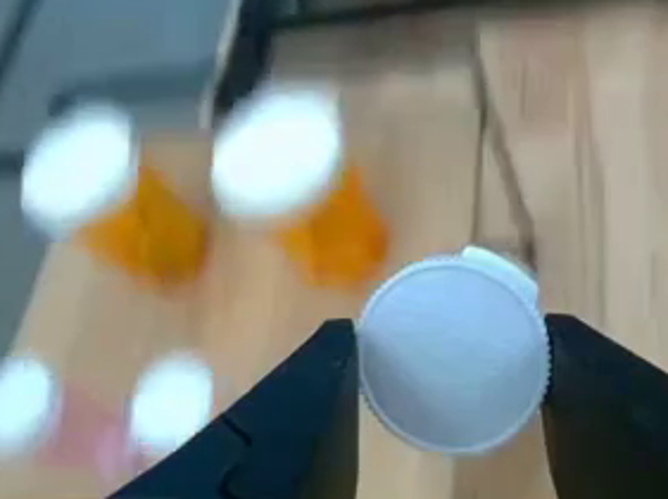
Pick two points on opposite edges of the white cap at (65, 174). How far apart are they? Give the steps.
True size ≈ 4.7 cm
Opposite edges: (23, 201), (134, 132)
Size in the image = √((134 − 23)² + (201 − 132)²) = 131 px
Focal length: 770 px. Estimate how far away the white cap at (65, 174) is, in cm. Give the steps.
Distance from the camera = focal length × true size / size in the image = 770 × 4.7 / 131 = 27.6 cm
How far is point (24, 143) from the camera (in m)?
1.898
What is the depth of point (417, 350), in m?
0.097
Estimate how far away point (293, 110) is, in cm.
25.8
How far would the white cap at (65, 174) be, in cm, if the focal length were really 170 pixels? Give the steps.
Distance from the camera = focal length × true size / size in the image = 170 × 4.7 / 131 = 6.1 cm
